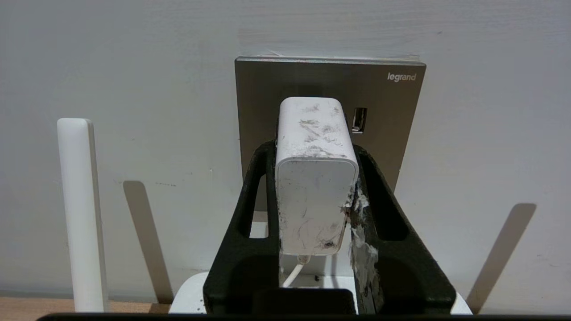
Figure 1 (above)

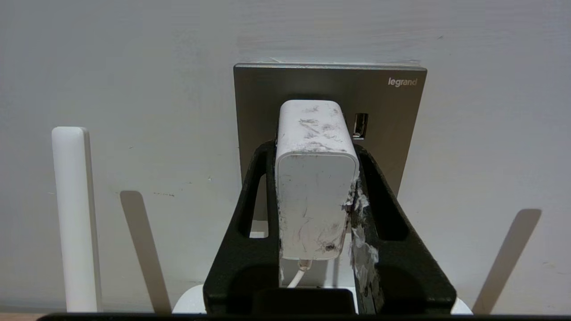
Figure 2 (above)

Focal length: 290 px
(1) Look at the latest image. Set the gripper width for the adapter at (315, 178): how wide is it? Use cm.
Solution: approximately 2.8 cm
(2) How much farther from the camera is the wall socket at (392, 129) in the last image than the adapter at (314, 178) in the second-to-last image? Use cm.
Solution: 4.9 cm
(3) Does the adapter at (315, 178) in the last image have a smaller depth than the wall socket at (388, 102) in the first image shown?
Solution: yes
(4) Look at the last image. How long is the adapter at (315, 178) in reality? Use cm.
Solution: approximately 7.0 cm
